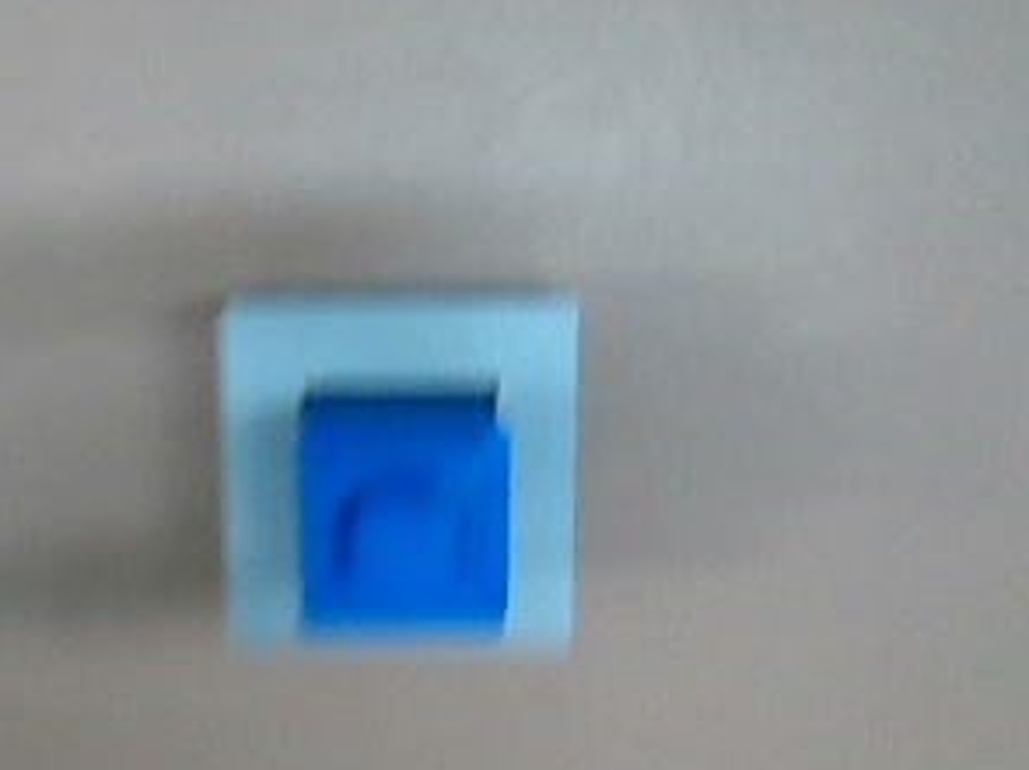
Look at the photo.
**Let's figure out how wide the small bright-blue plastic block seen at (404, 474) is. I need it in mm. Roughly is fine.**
50 millimetres or so.

